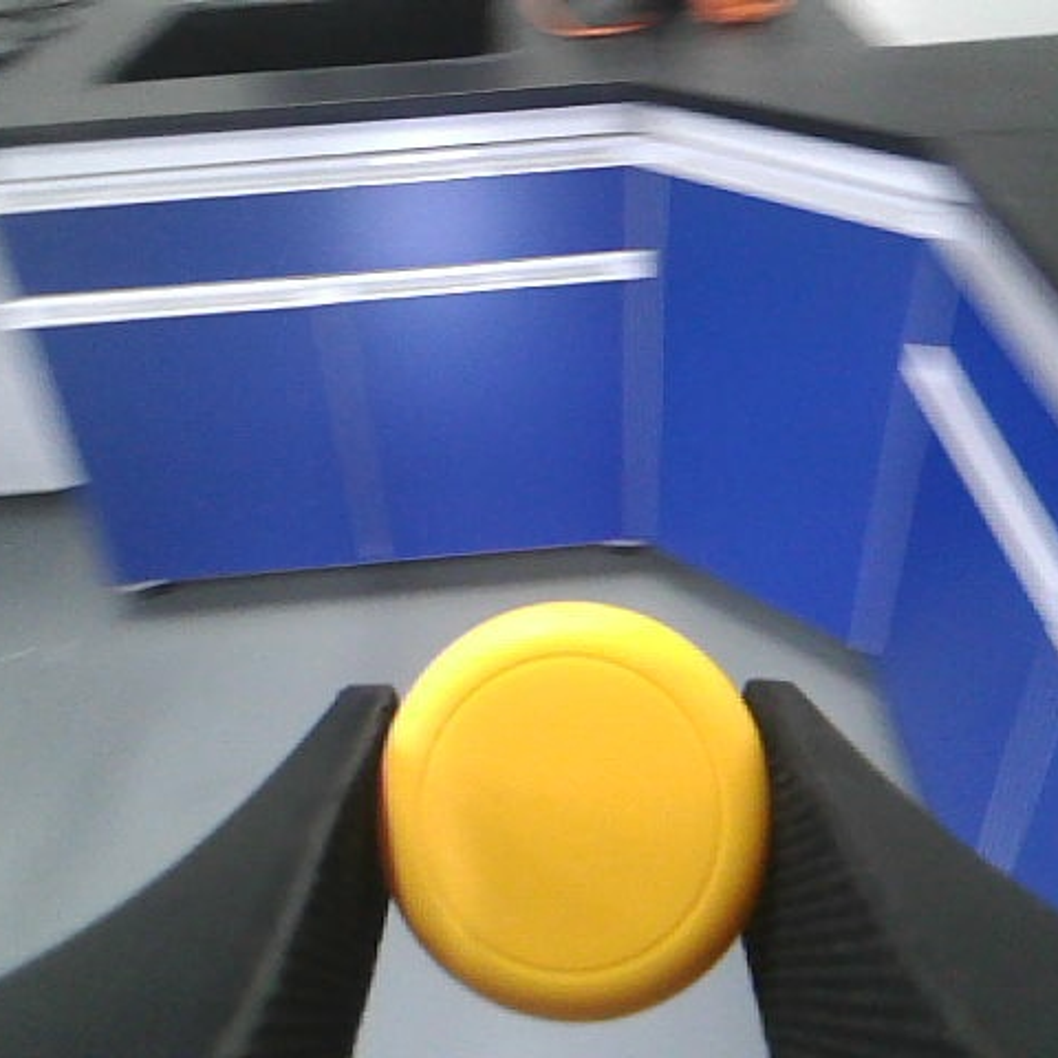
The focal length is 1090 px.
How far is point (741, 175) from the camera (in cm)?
118.2
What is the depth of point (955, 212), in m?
1.018
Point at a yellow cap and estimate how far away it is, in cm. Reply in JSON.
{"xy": [576, 787], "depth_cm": 10.0}
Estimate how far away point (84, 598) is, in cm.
170.3
